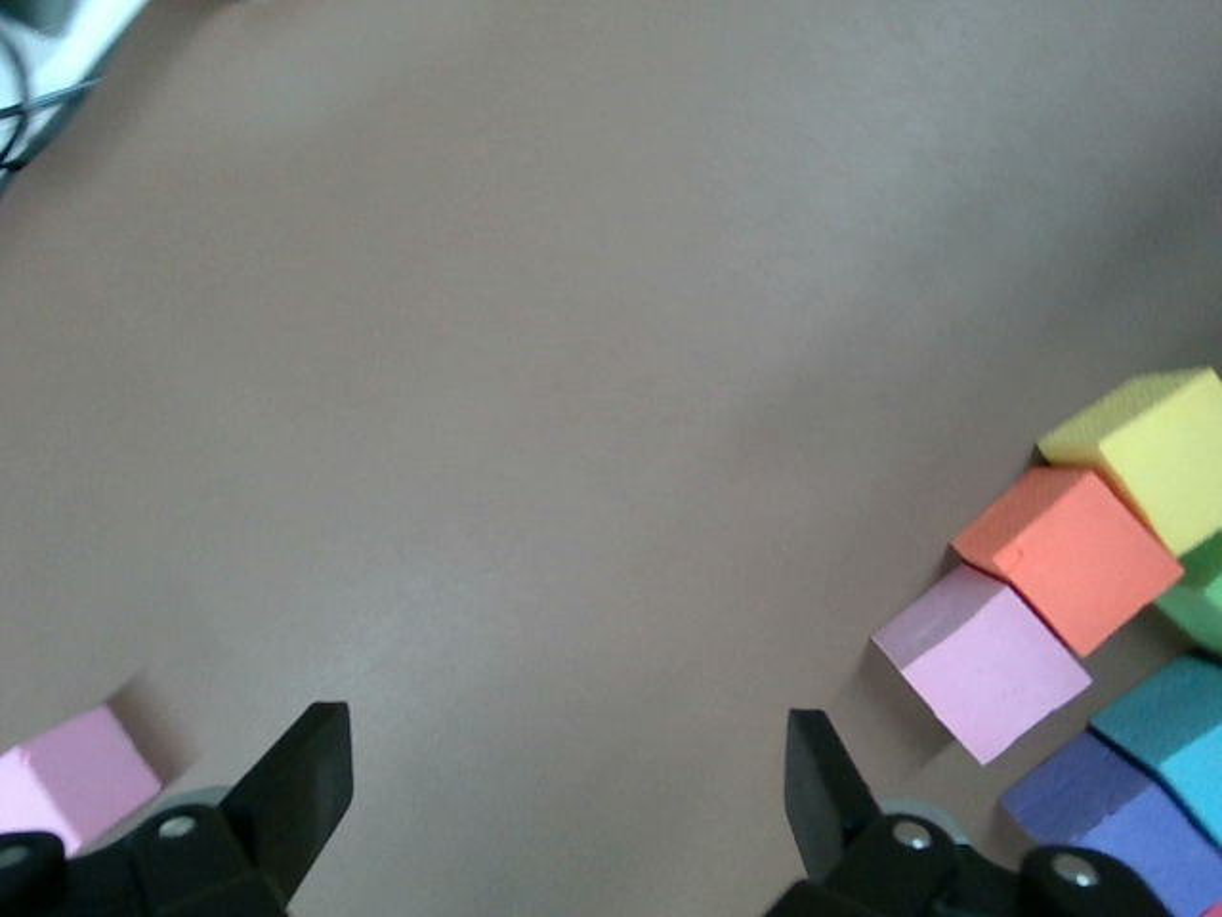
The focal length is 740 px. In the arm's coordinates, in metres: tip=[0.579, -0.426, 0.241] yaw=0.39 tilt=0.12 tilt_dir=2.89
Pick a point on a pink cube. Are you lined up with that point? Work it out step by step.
Pink cube: pixel (982, 663)
Going straight down, the gripper lands at: (643, 571)
Error right in the picture ≈ 0.160 m
Error up in the picture ≈ -0.035 m
Picture right, in the arm's axes = (cos(yaw), sin(yaw)) = (cos(0.39), sin(0.39)) = (0.925, 0.380)
Picture up, in the arm's axes = (-sin(yaw), cos(yaw)) = (-0.380, 0.925)
Move = error right * picture right + error up * picture up = 0.160 * (0.925, 0.380) + (-0.035) * (-0.380, 0.925) = (0.161, 0.028) m
New position = tip + move = (0.579, -0.426) + (0.161, 0.028) = (0.740, -0.398) m
Length of the move = sqrt(0.161^2 + 0.028^2) = 0.163 m
Lined up (within 0.02 m)? 0.163 >= 0.02, so no
